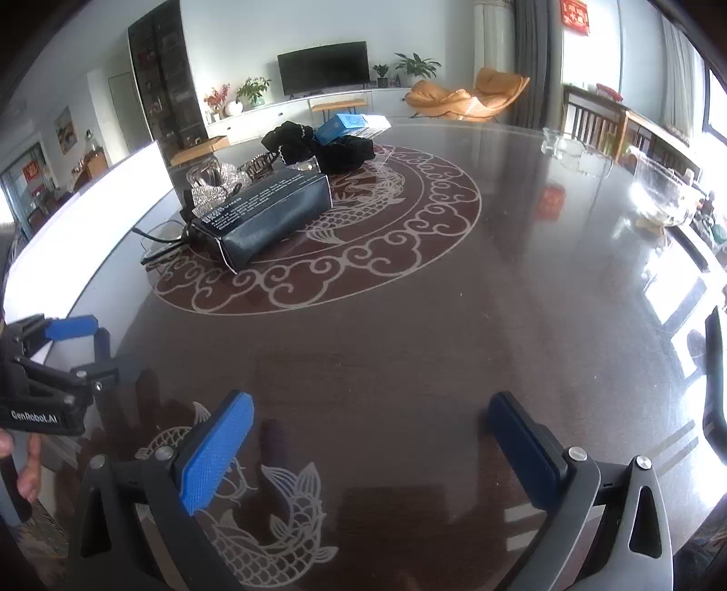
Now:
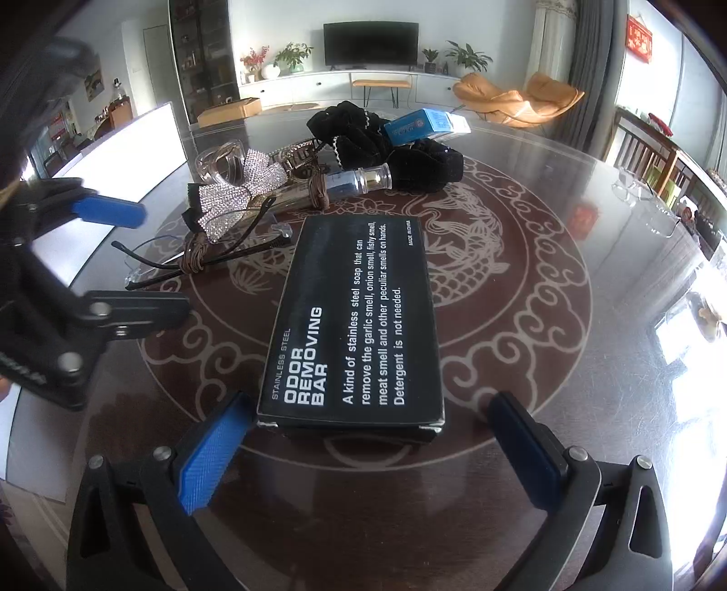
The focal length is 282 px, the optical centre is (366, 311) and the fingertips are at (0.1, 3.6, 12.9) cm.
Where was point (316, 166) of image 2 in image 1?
[270, 170]
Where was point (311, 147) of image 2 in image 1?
[266, 157]
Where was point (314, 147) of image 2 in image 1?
[270, 158]
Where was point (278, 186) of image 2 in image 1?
[245, 184]
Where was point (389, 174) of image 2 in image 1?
[317, 162]
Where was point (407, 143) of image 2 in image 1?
[331, 141]
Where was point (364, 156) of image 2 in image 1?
[300, 155]
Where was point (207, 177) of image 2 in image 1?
[195, 184]
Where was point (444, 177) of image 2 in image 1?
[357, 157]
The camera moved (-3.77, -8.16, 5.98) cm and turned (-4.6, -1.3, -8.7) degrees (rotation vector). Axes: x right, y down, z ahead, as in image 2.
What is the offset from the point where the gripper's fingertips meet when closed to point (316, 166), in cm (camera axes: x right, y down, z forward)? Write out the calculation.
Same point in image 1: (270, 170)
Lens distortion: too large to triangulate
Estimated depth ≈ 22.6 cm
Right of the camera ≈ -4.5 cm
Down from the camera ≈ -13.1 cm
From the fingertips = (right, down, depth) - fingertips = (-4.5, -13.1, 22.6) - (0.1, 3.6, 12.9) = (-4.6, -16.7, 9.7) cm
Between the fingers? no
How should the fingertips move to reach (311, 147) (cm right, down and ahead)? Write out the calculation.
Same point in image 1: (266, 157)
Lens distortion: too large to triangulate
Estimated depth ≈ 21.7 cm
Right of the camera ≈ -5.0 cm
Down from the camera ≈ -14.7 cm
From the fingertips = (right, down, depth) - fingertips = (-5.0, -14.7, 21.7) - (0.1, 3.6, 12.9) = (-5.1, -18.3, 8.8) cm
Between the fingers? no
